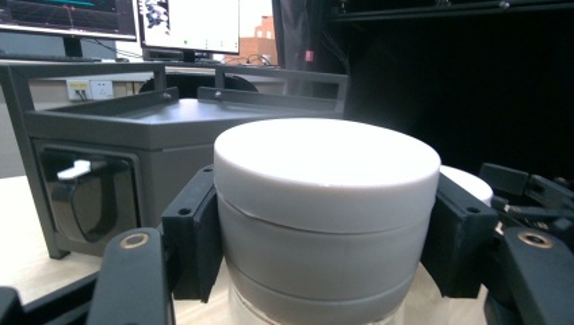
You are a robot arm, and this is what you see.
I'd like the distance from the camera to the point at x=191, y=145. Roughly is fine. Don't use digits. Two hundred twenty-eight millimetres.
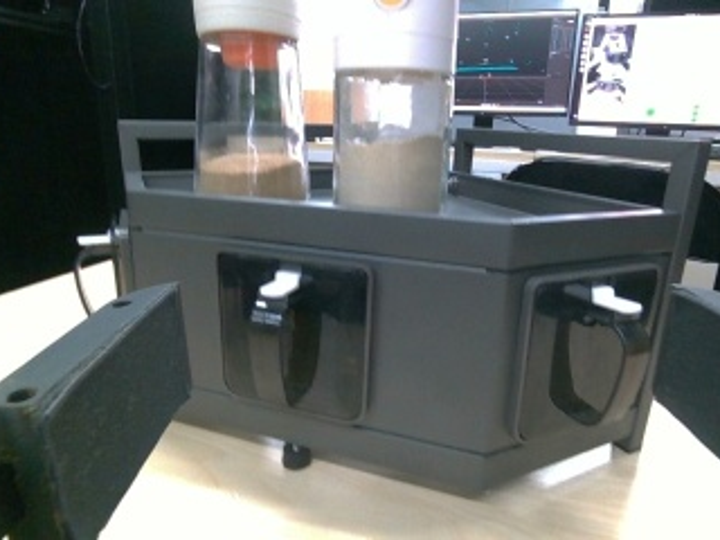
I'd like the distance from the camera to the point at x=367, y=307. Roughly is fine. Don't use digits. Two hundred twelve millimetres.
